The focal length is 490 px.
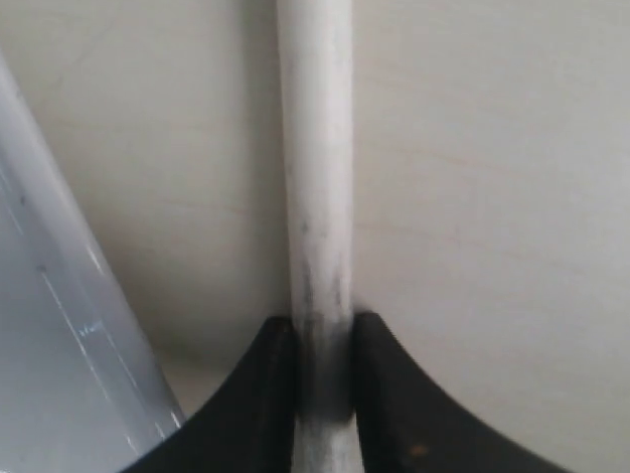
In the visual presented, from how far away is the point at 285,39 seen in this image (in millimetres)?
91

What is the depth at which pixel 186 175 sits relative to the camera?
10.9 cm

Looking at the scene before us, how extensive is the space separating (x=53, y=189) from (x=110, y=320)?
32 mm

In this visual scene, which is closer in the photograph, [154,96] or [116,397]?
[154,96]

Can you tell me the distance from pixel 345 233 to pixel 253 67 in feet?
0.128

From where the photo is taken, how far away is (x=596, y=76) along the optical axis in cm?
10.4

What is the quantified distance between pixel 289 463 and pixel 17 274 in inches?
2.87

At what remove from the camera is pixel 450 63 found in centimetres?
10.2

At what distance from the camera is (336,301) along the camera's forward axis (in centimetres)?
10.5

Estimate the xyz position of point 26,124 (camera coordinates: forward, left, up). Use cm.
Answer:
(10.2, 5.9, 2.3)

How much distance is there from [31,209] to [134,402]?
5.2cm

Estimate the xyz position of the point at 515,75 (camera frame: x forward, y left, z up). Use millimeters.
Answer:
(103, -42, 34)

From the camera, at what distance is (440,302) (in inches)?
4.80

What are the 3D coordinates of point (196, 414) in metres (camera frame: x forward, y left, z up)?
(0.079, 0.018, -0.028)

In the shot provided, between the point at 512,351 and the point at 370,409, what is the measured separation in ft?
0.177

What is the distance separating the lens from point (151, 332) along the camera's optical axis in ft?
0.399

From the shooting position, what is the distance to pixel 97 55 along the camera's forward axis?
99mm

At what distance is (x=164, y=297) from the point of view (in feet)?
0.389

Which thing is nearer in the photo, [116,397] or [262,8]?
[262,8]
